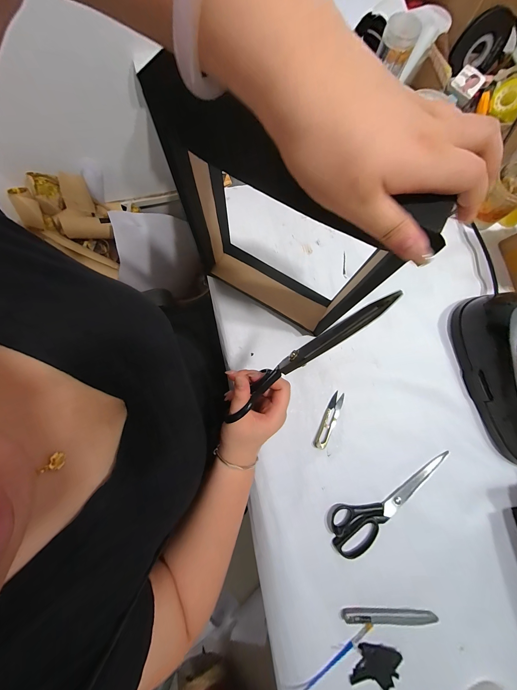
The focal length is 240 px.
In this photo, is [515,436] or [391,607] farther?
[515,436]

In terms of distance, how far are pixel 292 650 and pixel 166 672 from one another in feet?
0.677

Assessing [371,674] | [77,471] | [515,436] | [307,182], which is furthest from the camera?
[515,436]

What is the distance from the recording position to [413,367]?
17.67 inches

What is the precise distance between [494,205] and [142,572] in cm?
76.6

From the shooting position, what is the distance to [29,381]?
0.558 ft

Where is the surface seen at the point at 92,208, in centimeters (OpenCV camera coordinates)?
(-52.2, -43.7, 77.5)

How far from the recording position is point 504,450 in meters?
0.418

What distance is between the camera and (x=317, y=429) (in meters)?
0.425

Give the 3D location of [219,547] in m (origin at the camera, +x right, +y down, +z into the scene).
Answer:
(-0.049, 0.268, 0.329)

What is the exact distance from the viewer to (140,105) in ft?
1.977

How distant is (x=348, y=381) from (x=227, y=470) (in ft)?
0.847

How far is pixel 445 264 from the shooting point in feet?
1.453

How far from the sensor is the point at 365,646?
364 millimetres

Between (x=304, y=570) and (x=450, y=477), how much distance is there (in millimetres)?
291

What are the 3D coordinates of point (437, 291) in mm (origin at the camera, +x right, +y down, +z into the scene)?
(336, -100, 447)

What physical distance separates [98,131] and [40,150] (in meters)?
0.154

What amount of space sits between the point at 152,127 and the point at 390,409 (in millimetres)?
917

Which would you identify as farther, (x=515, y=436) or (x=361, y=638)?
(x=515, y=436)

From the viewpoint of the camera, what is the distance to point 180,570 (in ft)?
1.028

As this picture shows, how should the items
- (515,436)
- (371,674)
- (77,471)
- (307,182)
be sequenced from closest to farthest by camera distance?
(307,182), (77,471), (371,674), (515,436)

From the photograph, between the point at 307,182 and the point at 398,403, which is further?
the point at 398,403

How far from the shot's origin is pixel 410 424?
0.426 meters
